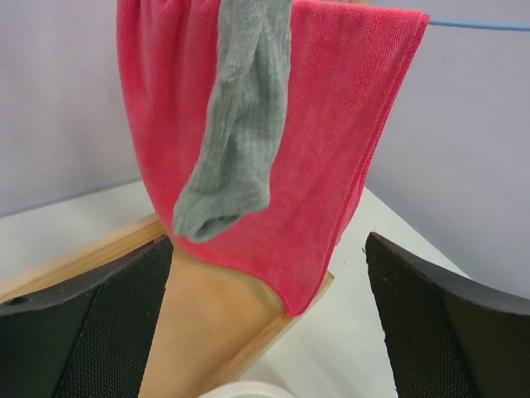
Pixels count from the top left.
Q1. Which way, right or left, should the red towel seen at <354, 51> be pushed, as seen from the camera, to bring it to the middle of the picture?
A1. left

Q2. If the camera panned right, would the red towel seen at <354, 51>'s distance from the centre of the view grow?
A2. no

